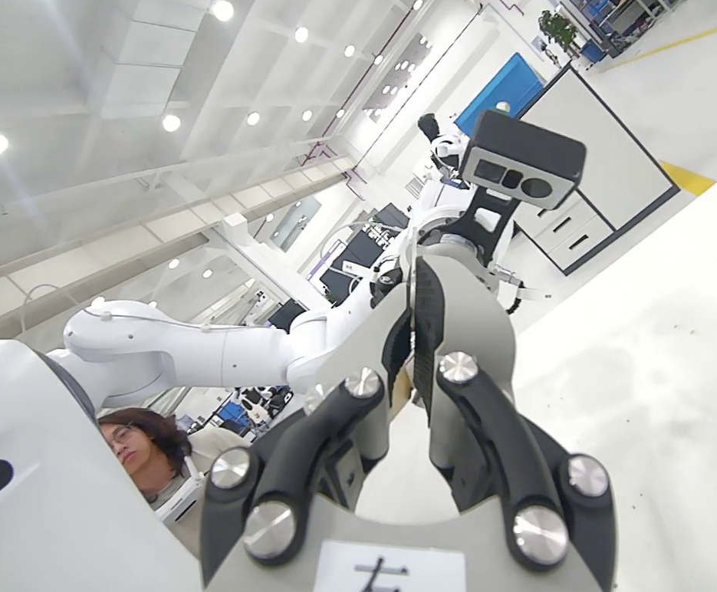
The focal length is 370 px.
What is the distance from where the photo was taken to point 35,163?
117.46 inches

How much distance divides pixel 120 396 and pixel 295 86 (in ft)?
17.43

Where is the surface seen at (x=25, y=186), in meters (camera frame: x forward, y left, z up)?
(3.057, 2.753, 0.903)

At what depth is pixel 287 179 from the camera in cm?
587.5

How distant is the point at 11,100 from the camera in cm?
250.2

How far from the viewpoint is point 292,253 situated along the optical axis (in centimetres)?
576.2

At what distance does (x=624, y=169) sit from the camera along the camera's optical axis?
5.418 feet

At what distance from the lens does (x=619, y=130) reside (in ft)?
5.16

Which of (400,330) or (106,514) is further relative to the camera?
(106,514)

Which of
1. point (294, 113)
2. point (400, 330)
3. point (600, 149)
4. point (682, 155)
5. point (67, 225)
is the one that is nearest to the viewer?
point (400, 330)

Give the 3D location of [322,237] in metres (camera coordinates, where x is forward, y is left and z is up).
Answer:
(5.701, 0.521, 0.929)

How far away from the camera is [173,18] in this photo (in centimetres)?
286.6

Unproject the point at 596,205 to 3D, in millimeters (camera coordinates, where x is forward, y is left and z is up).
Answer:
(1800, -1261, 478)

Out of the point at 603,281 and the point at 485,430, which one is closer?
the point at 485,430

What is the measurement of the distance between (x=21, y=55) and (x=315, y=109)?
3.87 metres

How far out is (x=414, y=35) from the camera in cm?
544.9

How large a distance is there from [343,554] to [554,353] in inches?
20.72

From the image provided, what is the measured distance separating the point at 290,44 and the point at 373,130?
2004 millimetres

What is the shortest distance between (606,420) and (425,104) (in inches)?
237.88

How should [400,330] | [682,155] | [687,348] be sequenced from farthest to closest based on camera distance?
[682,155] → [687,348] → [400,330]

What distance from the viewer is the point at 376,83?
5.71 metres

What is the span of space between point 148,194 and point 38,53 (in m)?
1.90

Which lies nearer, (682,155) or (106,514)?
(106,514)
